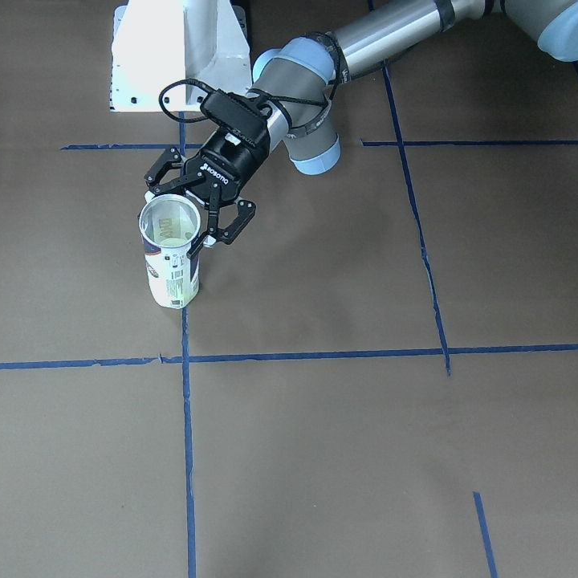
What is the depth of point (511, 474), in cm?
78.3
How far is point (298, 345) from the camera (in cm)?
84.8
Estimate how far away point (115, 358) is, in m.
0.832
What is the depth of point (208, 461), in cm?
77.8
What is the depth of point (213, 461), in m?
0.778
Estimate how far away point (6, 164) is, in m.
0.964
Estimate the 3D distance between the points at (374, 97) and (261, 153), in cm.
47.1
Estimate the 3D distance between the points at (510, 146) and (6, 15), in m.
1.009
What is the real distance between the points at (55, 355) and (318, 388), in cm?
39.5
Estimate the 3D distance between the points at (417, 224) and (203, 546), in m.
0.621
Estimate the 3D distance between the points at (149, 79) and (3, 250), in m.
0.424
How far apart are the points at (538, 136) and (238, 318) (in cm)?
68.5
